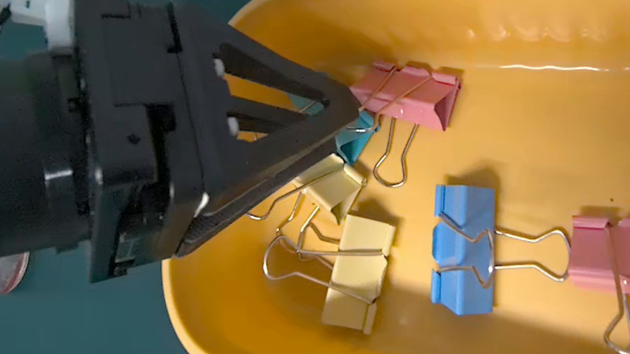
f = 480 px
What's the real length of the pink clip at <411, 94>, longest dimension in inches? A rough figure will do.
2 inches

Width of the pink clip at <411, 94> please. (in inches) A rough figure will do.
1 inch

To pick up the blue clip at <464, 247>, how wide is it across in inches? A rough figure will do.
1 inch

